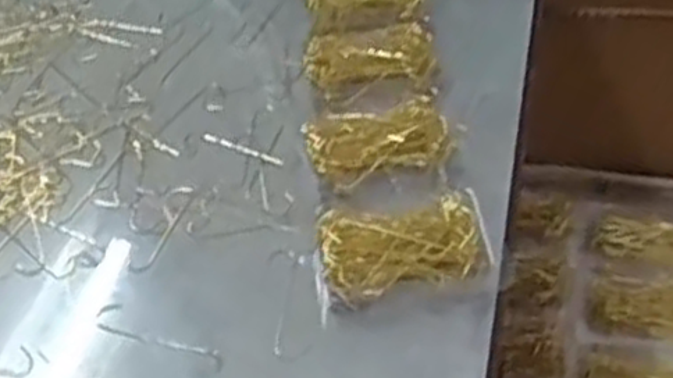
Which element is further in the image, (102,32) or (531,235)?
(531,235)

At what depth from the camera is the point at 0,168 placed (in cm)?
52.5

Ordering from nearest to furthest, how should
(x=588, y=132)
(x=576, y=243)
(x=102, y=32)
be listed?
1. (x=102, y=32)
2. (x=576, y=243)
3. (x=588, y=132)

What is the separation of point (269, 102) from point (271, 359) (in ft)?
0.587

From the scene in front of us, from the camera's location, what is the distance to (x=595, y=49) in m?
0.781

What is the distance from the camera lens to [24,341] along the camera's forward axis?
1.455 feet

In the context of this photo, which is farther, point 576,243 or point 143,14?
point 576,243

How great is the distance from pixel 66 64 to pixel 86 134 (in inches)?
2.63

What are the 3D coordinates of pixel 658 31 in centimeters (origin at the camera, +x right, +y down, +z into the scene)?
(23.1, -11.4, 74.4)

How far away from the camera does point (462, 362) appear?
435 mm

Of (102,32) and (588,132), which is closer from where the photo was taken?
(102,32)

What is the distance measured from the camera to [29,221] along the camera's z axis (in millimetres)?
498

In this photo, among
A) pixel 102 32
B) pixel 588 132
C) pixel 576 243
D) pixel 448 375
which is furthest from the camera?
pixel 588 132

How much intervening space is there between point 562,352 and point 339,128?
272 millimetres

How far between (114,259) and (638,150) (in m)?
0.571

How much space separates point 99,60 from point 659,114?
473mm

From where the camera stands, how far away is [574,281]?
2.471 ft

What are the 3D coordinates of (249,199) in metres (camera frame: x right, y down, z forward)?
(-0.044, 0.005, 0.512)

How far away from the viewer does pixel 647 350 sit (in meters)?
0.701

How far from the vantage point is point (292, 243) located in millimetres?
480

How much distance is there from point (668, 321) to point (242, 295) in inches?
14.97

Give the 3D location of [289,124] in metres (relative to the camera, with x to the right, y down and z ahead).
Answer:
(-0.025, -0.035, 0.546)

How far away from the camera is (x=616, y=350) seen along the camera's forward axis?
0.700 meters
